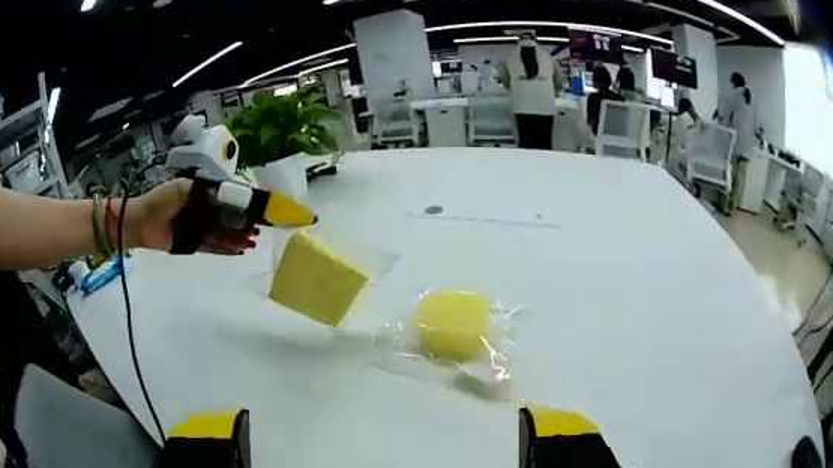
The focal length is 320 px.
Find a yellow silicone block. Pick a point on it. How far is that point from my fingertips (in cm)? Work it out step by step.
Where the fingertips would meet: pixel (409, 403), depth ≈ 12.8 cm
Yellow silicone block: pixel (315, 282), depth ≈ 30.4 cm
Ahead = object depth − fingertip depth = 30.4 − 12.8 = 17.6 cm
Right of the fingertips ≈ -7.7 cm
Down from the fingertips ≈ -4.7 cm
Total distance = √(ahead² + right² + down²) = √(17.6² + (-7.7)² + (-4.7)²) = 19.8 cm
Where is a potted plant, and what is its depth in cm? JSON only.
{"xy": [279, 129], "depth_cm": 72.7}
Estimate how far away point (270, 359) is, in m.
0.361
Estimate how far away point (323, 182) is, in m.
0.980
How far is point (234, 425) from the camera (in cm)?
8.9
